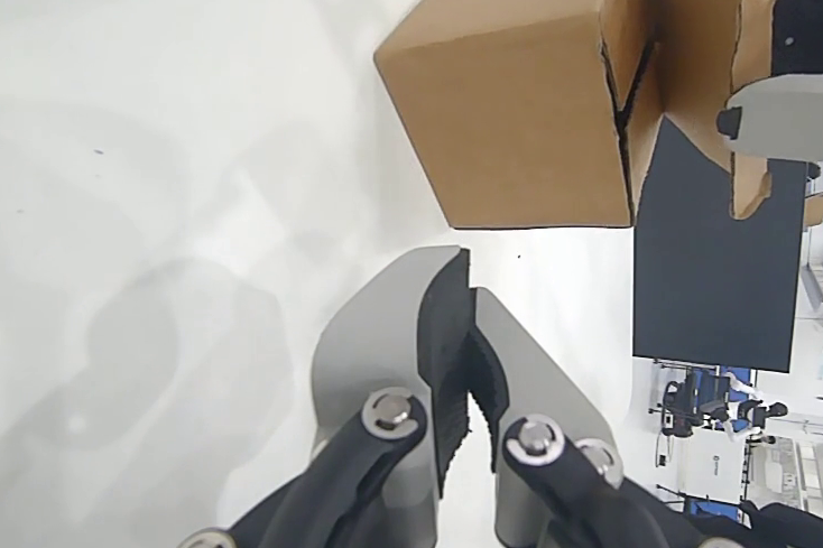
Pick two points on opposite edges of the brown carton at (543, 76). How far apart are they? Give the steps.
Physical size ≈ 12.7 cm
Edges: (384, 79), (768, 72)
Size in pixels = sqrt((768 - 384)^2 + (79 - 72)^2) = 384 px
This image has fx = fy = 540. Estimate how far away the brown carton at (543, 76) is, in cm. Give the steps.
Depth = focal length * physical size / size in pixels = 540 * 12.7 / 384 = 17.9 cm
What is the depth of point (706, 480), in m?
6.142
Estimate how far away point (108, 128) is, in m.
0.114
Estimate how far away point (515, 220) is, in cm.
22.7
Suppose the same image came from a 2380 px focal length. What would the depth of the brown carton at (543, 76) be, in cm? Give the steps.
Depth = focal length * physical size / size in pixels = 2380 * 12.7 / 384 = 78.7 cm
